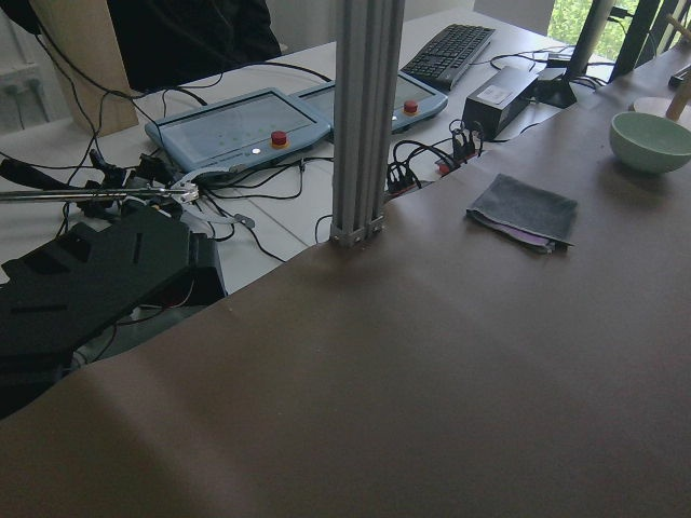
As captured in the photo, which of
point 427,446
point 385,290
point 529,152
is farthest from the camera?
point 529,152

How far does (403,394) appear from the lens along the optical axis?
1.572 ft

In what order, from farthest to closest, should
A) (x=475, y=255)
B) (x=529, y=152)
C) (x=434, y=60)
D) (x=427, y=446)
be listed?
1. (x=434, y=60)
2. (x=529, y=152)
3. (x=475, y=255)
4. (x=427, y=446)

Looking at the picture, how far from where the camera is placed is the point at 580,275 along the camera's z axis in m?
0.616

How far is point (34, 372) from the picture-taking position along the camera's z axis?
461 millimetres

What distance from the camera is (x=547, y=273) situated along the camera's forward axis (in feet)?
2.019

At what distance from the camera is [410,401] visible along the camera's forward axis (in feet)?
1.555

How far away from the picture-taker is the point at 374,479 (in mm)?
420

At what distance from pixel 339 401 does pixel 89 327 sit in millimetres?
253

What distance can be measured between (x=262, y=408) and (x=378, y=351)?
0.129 m

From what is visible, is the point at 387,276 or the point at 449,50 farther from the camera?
the point at 449,50

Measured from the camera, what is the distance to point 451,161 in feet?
2.964

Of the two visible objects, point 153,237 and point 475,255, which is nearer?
point 153,237

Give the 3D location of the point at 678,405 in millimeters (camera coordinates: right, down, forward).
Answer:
(326, 141, 490)

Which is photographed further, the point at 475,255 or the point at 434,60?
the point at 434,60

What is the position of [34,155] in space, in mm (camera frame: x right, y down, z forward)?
(-557, -189, 893)

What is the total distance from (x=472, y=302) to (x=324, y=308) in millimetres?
169

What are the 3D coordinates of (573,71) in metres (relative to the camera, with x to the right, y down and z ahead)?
(0.445, -0.372, 0.979)

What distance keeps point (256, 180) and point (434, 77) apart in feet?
1.893

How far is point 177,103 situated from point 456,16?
1.029 m

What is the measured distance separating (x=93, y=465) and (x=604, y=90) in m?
1.096

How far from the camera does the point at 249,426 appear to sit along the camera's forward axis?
446 millimetres

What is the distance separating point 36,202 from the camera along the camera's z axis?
758 millimetres
